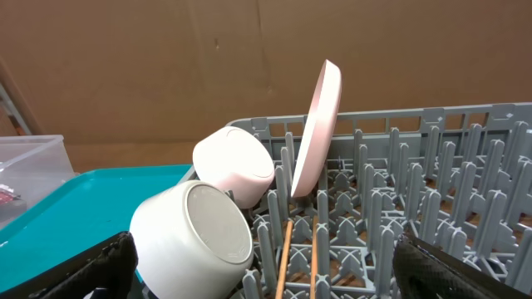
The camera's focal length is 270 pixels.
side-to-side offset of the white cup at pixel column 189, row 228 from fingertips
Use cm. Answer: Left 5.8 cm
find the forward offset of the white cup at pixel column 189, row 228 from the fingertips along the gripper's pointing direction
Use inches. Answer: About 3.6 in
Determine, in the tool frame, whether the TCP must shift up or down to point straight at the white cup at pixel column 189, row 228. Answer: Down
